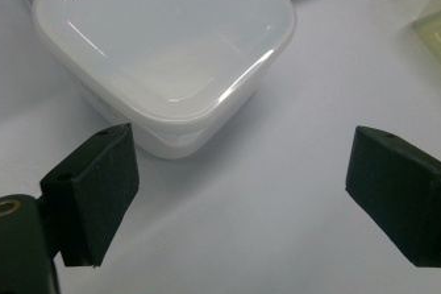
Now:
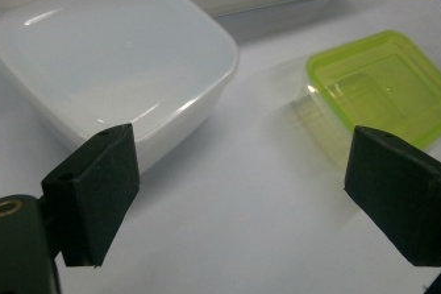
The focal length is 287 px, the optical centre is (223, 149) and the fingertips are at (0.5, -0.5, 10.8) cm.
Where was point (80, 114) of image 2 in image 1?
[135, 89]
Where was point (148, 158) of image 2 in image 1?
[199, 139]
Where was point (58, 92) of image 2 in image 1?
[109, 67]
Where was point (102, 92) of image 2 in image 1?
[153, 66]
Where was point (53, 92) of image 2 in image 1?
[104, 67]
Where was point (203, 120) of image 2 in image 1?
[253, 91]
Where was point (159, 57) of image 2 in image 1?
[208, 25]
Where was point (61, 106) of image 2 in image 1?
[114, 81]
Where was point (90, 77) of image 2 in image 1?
[139, 49]
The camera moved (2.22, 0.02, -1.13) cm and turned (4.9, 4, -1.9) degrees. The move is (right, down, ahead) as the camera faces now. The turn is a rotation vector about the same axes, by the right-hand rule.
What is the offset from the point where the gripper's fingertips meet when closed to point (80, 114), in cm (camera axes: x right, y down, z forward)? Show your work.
Match in image 1: (135, 89)
Lens distortion: small
With the camera's turn undone = (135, 89) rotated by (-4.9, -4, 1.9) degrees = (116, 110)
Disparity in x = 116 - 80 = 36 px
Pixels from centre = 116 - 223 = -107 px
Depth = (focal length · move right - pixels from centre · move ahead) / disparity = (287 · 2.22 - (-107) · (-1.13)) / 36 = (637.14 - 120.91) / 36 = 516.23 / 36 = 14.3 cm
Right of the camera = (x - centre x) · depth / focal length = (80 - 223) · 14.3 / 287 = -7.1 cm
Down from the camera = (y - centre y) · depth / focal length = (114 - 149) · 14.3 / 287 = -1.7 cm
Offset = (right, down, depth) - fingertips = (-7.1, -1.7, 14.3) - (0.5, -0.5, 10.8) = (-7.6, -1.2, 3.5) cm
Is that point where the fingertips would close? no
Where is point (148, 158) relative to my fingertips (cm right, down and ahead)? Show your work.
Match in image 1: (199, 139)
Lens distortion: small
With the camera's turn undone = (199, 139) rotated by (-4.9, -4, 1.9) degrees = (179, 162)
Disparity in x = 179 - 148 = 31 px
Pixels from centre = 179 - 223 = -44 px
Depth = (focal length · move right - pixels from centre · move ahead) / disparity = (287 · 2.22 - (-44) · (-1.13)) / 31 = (637.14 - 49.72) / 31 = 587.42 / 31 = 18.9 cm
Right of the camera = (x - centre x) · depth / focal length = (148 - 223) · 18.9 / 287 = -4.9 cm
Down from the camera = (y - centre y) · depth / focal length = (158 - 149) · 18.9 / 287 = 0.6 cm
Offset = (right, down, depth) - fingertips = (-4.9, 0.6, 18.9) - (0.5, -0.5, 10.8) = (-5.4, 1.1, 8.1) cm
Is that point where the fingertips would close? no
